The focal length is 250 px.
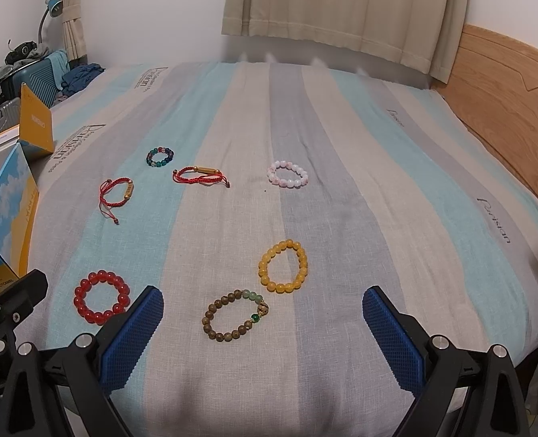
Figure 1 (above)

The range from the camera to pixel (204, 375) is 18.8cm.
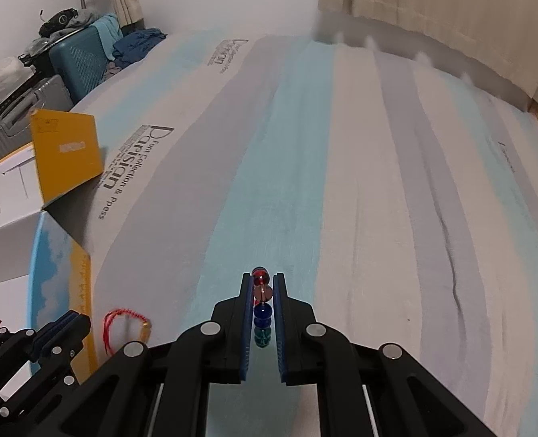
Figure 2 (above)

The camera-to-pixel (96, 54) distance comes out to 66.9cm.
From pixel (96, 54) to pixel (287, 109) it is 89.4cm.
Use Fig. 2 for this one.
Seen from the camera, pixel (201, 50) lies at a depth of 74.5cm.
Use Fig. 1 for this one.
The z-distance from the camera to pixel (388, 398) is 17.6cm.
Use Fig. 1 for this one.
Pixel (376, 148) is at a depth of 55.0cm.
